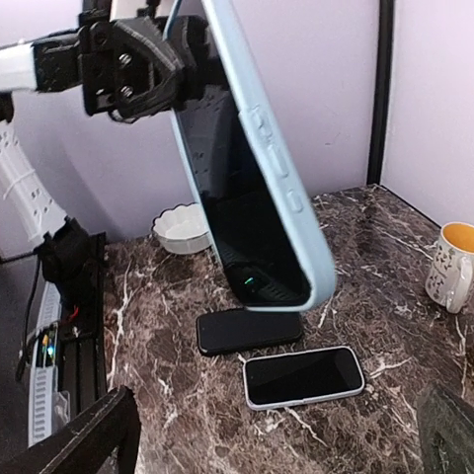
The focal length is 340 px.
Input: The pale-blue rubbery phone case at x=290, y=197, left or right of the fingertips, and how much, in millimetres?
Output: 3 millimetres right
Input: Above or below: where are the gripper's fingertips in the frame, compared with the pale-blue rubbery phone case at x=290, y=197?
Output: below
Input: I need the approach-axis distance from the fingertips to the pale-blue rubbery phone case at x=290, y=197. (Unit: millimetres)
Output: 39 millimetres
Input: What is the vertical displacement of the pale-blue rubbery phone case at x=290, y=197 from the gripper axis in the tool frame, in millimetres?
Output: 53 millimetres up
